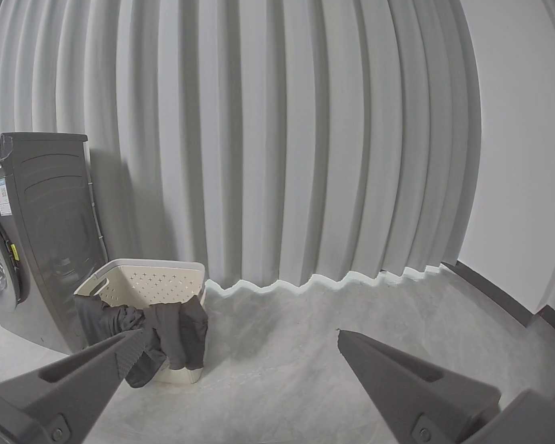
Estimate how far from the lens the spot at pixel (380, 280) is. Round it.
Answer: About 49 inches
For my depth test, please say which of the spot at pixel (252, 287) and the spot at pixel (210, 180) is the farther object.
Answer: The spot at pixel (252, 287)
What's the as-the-crow-flies distance from the spot at pixel (67, 288) to the spot at pixel (233, 333)? Round it.
Answer: About 27 inches
Checking: how far is the spot at pixel (398, 180) from my camera right now? Round it.
Answer: About 41 inches
Guess how far the spot at pixel (233, 333) is from the lens. Round it.
Answer: About 31 inches
